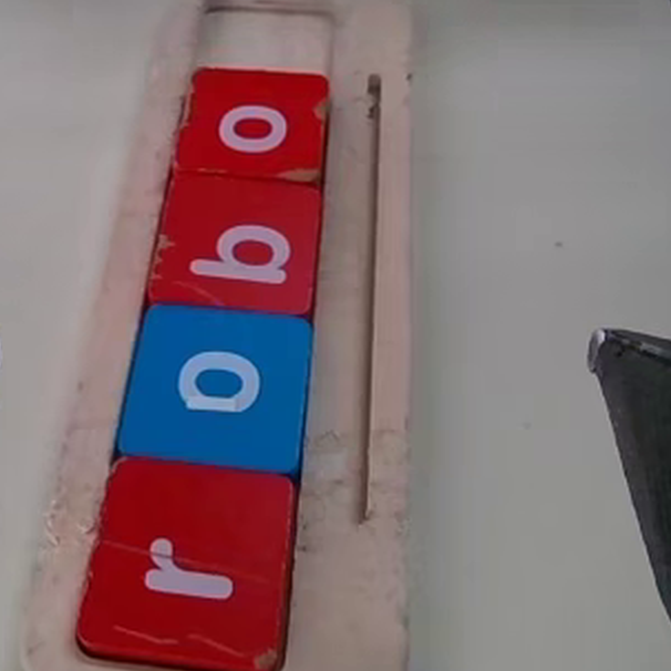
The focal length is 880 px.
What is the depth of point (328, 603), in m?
0.137
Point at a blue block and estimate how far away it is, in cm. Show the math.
Location: (218, 393)
Edges: (130, 375), (306, 399)
Size in pixels = √((306 − 130)² + (399 − 375)²) = 178 px
Real size ≈ 3.1 cm
Distance = focal length × real size / size in pixels = 880 × 3.1 / 178 = 15.3 cm
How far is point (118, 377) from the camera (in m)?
0.158
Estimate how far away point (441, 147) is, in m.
0.195
